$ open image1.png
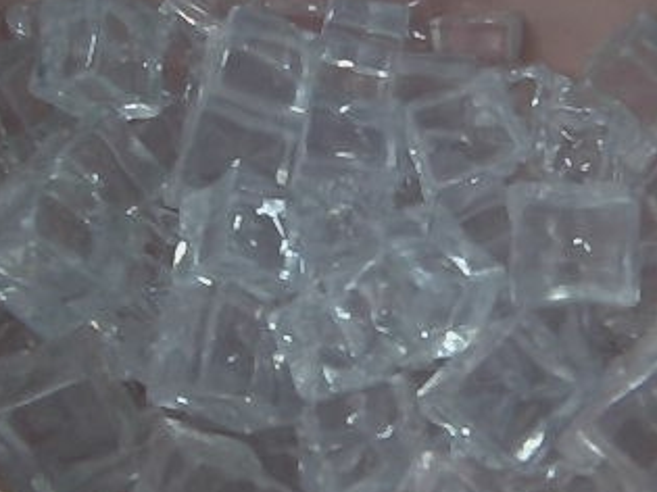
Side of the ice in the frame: right.
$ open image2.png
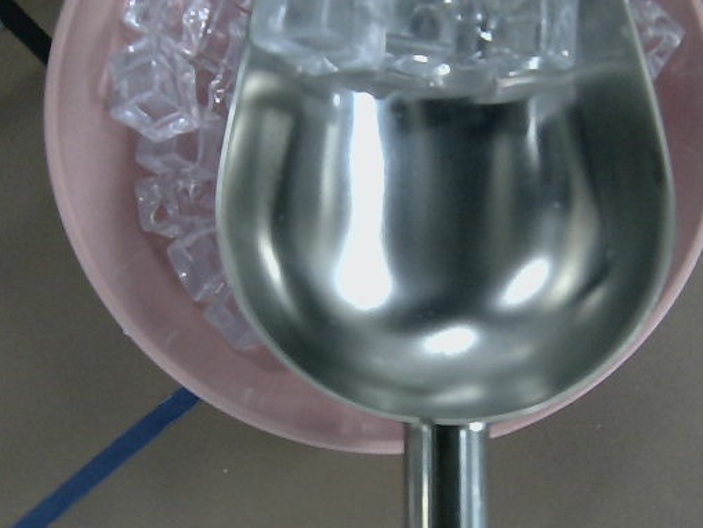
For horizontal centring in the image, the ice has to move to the right.
